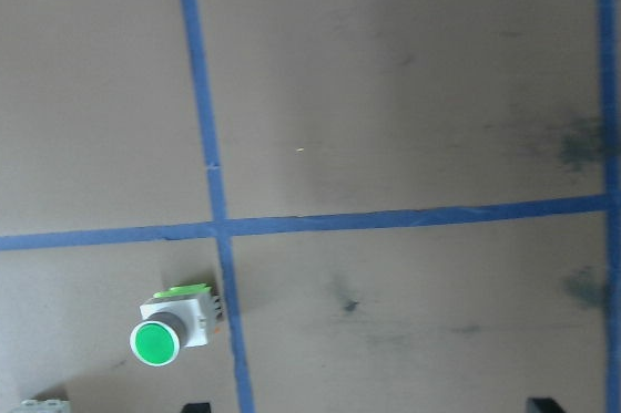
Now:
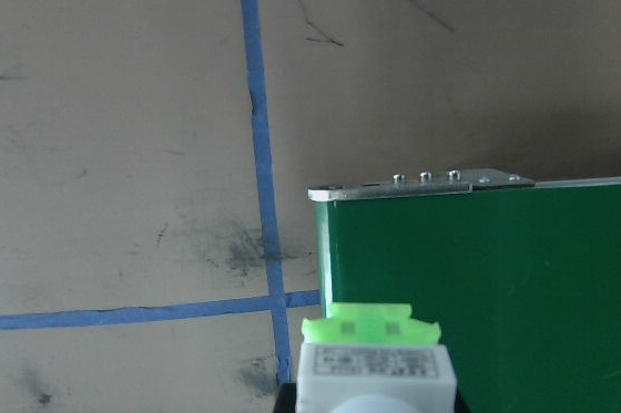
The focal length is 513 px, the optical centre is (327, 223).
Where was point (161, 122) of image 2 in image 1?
[497, 2]
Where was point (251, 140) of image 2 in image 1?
[595, 16]
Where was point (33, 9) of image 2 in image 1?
out of view
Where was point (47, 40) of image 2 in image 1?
out of view
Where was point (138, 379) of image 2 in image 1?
[450, 286]
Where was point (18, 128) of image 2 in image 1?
[347, 17]
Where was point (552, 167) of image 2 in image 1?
out of view
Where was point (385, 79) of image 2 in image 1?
out of view
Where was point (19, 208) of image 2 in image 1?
[341, 102]
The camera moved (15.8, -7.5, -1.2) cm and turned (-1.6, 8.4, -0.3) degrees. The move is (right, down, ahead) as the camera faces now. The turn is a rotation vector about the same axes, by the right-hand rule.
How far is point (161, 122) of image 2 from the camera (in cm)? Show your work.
In image 1: (497, 2)
Lens distortion: small
With the camera's turn undone = (497, 2) rotated by (1.6, -8.4, 0.3) degrees = (420, -6)
Shift in x = 420 − 161 = 259 px
Pixels from centre = 420 − 327 = 93 px
Depth = (focal length × move right − pixels from centre × move ahead) ÷ shift = (513 × 15.8 − 93 × (-1.2)) ÷ 259 = (8105.4 − (-111.6)) ÷ 259 = 8217 ÷ 259 = 31.7 cm
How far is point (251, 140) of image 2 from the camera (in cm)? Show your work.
In image 1: (595, 16)
Lens distortion: small
With the camera's turn undone = (595, 16) rotated by (1.6, -8.4, 0.3) degrees = (509, 14)
Shift in x = 509 − 251 = 258 px
Pixels from centre = 509 − 327 = 182 px
Depth = (focal length × move right − pixels from centre × move ahead) ÷ shift = (513 × 15.8 − 182 × (-1.2)) ÷ 258 = (8105.4 − (-218.4)) ÷ 258 = 8323.8 ÷ 258 = 32.3 cm
